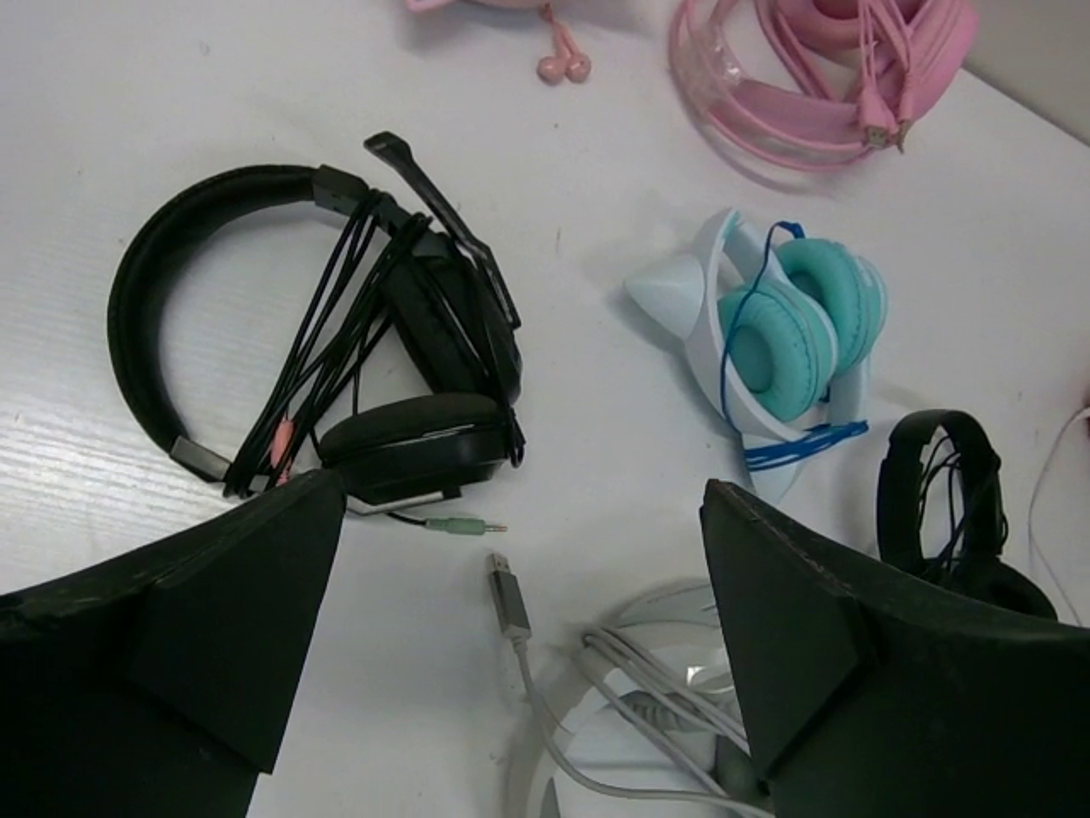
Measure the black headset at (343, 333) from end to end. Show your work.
True size ≈ 17.8 cm
Endpoints: (120, 388), (509, 293)
Size in pixels = sqrt((509 - 120)^2 + (388 - 293)^2) = 400 px
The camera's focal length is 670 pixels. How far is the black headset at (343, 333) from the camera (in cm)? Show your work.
Depth = focal length * true size / size in pixels = 670 * 17.8 / 400 = 29.8 cm
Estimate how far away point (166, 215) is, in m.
0.293
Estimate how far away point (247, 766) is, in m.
0.106
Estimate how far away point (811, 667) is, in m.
0.088
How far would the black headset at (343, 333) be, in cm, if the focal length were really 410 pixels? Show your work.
Depth = focal length * true size / size in pixels = 410 * 17.8 / 400 = 18.2 cm
